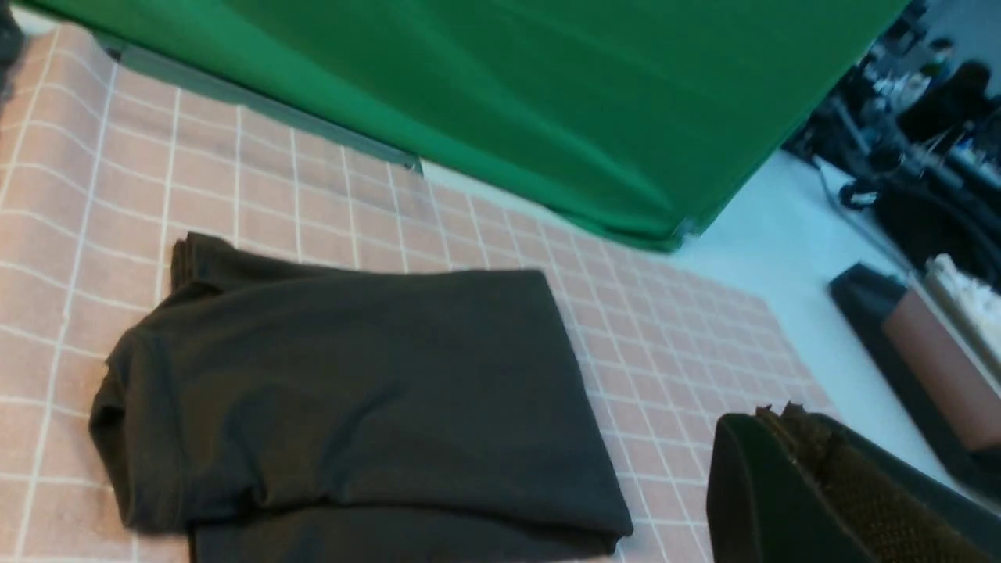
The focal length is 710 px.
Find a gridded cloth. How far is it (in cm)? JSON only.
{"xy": [313, 211], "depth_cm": 56.8}
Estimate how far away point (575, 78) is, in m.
0.696
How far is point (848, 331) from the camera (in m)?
1.154
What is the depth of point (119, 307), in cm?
41.6
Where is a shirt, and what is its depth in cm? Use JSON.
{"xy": [353, 391], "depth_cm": 45.5}
